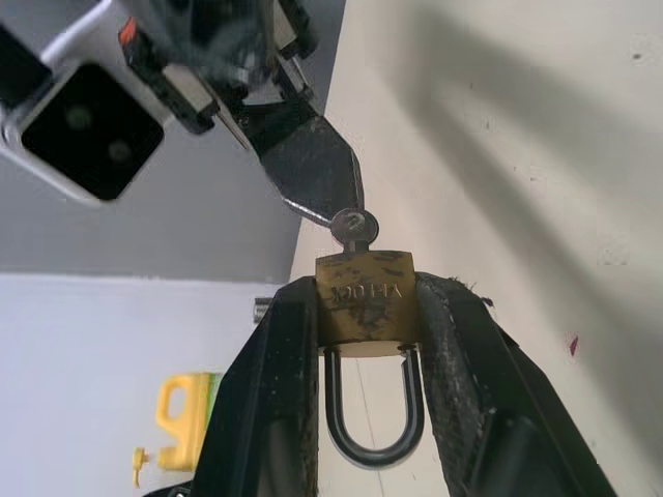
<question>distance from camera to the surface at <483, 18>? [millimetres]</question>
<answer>192</answer>
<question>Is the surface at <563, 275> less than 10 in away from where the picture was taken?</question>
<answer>Yes.</answer>
